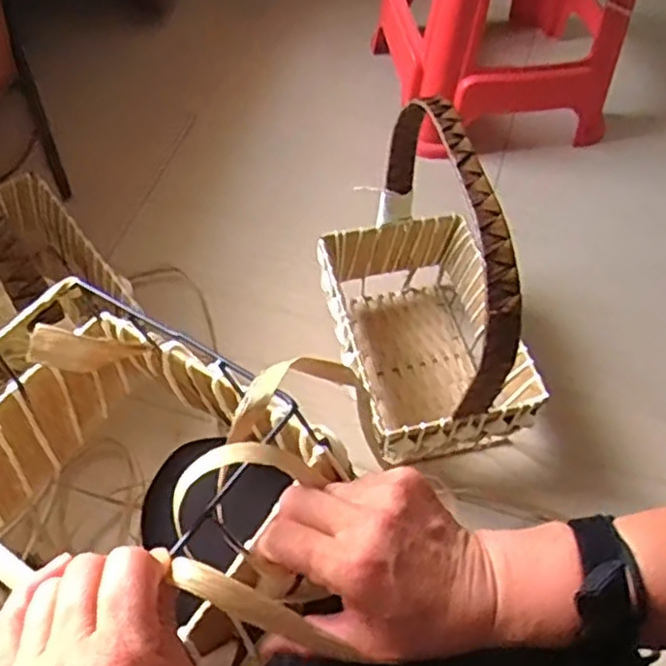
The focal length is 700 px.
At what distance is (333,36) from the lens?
58.80 inches

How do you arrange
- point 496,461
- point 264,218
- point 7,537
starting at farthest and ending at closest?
1. point 264,218
2. point 496,461
3. point 7,537

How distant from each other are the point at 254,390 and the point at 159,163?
1.139 metres

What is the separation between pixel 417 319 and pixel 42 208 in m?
0.630

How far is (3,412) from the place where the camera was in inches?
17.92

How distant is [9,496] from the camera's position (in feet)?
1.604

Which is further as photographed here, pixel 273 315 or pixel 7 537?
pixel 273 315

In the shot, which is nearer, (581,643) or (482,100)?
(581,643)

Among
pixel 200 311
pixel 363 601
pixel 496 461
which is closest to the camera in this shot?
pixel 363 601

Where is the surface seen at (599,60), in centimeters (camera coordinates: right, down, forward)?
(51.6, -52.8, 135.7)

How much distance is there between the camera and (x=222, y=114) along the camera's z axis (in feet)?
4.719

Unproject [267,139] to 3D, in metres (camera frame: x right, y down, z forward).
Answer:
(-0.130, -0.384, 1.395)

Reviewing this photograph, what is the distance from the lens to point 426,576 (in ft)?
1.115

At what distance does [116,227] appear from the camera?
132.9 centimetres

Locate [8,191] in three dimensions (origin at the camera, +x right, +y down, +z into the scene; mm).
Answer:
(-520, -227, 1123)

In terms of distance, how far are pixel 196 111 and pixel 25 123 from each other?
333 mm

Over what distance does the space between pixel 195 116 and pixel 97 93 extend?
9.39 inches

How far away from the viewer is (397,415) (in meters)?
1.062

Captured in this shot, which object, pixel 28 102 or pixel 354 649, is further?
pixel 28 102

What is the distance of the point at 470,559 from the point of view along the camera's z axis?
0.362m

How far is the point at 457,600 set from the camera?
0.342 metres

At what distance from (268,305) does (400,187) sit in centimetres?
32.1

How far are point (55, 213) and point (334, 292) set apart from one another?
0.464m
